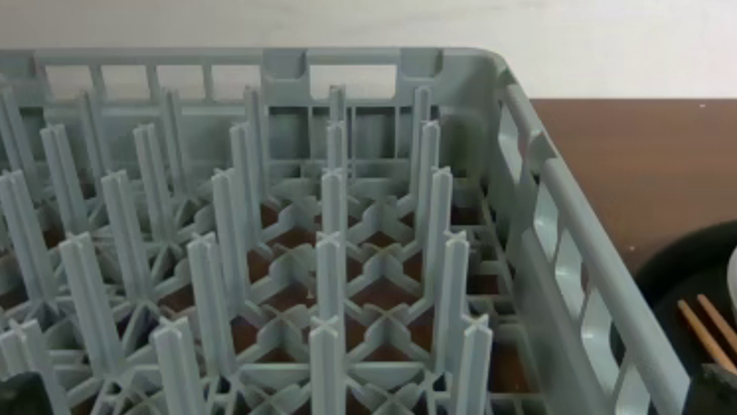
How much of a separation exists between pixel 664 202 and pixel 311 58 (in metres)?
0.276

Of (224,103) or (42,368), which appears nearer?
(42,368)

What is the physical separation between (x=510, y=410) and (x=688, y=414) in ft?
0.664

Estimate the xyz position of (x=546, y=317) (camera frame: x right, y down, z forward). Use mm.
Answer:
(82, 50, 297)

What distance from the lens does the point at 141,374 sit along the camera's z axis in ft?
0.998

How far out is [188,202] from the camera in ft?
1.408

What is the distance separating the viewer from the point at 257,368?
1.001ft

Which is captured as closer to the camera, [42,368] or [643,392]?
[643,392]

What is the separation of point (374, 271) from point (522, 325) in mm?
90

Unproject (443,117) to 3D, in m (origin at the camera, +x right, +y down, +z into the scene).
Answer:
(0.054, -0.065, 0.462)

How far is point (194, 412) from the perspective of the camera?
242mm

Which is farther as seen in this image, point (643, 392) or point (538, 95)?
point (538, 95)

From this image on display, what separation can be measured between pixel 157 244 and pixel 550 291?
0.756 feet

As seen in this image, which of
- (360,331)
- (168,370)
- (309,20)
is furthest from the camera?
(309,20)

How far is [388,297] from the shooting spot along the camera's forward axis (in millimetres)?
363

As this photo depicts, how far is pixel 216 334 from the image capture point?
0.954 ft

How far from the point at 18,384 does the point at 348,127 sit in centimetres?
39.1

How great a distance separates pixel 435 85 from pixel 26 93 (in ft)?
0.928

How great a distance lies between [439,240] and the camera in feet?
1.095

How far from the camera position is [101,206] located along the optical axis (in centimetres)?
42.4

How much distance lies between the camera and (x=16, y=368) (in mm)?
230

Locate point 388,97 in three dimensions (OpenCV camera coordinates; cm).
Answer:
(1.4, -8.0, 46.2)

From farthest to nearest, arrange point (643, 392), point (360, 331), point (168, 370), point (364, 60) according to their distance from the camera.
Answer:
point (364, 60)
point (360, 331)
point (168, 370)
point (643, 392)
